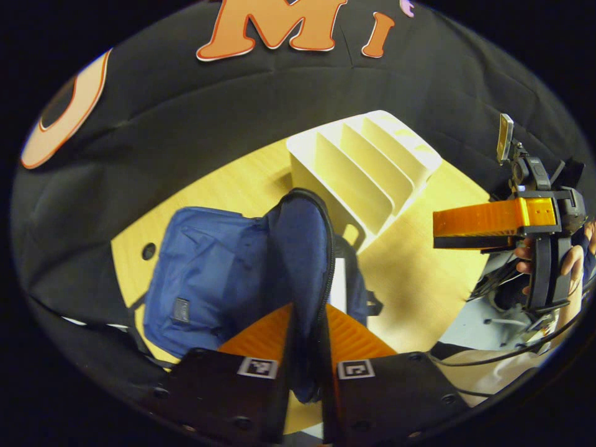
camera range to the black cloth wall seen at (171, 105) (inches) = 10.8
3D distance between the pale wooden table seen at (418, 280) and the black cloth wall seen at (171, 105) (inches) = 27.2
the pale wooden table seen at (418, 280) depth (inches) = 14.8
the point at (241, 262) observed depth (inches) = 13.1
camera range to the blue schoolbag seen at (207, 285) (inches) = 12.0
